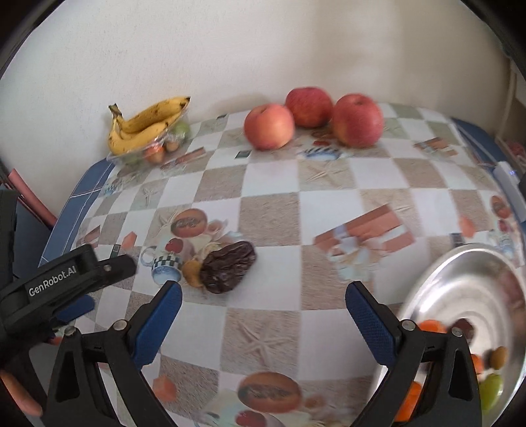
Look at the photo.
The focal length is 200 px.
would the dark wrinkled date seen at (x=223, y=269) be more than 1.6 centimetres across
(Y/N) Y
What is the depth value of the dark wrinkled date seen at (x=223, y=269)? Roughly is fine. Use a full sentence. The estimated depth of the dark wrinkled date seen at (x=223, y=269) from the camera is 6 inches.
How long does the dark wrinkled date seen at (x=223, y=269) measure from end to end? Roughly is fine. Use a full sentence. Physically, the dark wrinkled date seen at (x=223, y=269) is about 2 inches in length.
